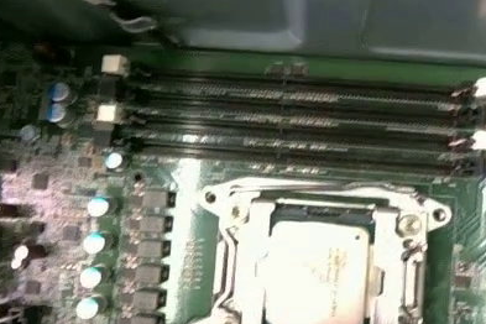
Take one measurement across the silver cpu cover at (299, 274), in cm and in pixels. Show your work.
True size ≈ 8.2 cm
Opposite edges: (217, 268), (423, 284)
Size in the image = √((423 − 217)² + (284 − 268)²) = 207 px
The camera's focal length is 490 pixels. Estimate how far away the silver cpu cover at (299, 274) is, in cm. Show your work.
Distance = focal length × true size / size in the image = 490 × 8.2 / 207 = 19.4 cm
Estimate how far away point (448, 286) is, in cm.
19.7
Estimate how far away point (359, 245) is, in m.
0.19
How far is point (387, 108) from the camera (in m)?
0.20
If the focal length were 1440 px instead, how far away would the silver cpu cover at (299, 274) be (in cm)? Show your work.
Distance = focal length × true size / size in the image = 1440 × 8.2 / 207 = 57.0 cm
